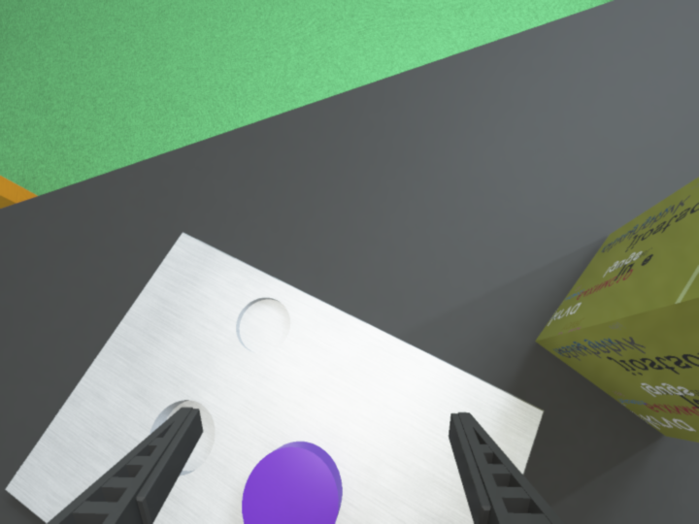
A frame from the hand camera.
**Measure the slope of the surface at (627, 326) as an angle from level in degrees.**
90

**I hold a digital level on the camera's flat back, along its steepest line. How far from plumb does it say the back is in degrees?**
70

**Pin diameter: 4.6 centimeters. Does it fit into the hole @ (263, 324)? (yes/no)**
No

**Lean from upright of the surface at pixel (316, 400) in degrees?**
90

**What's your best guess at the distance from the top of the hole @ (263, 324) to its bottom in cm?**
0.5

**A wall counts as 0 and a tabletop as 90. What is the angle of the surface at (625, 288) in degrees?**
0

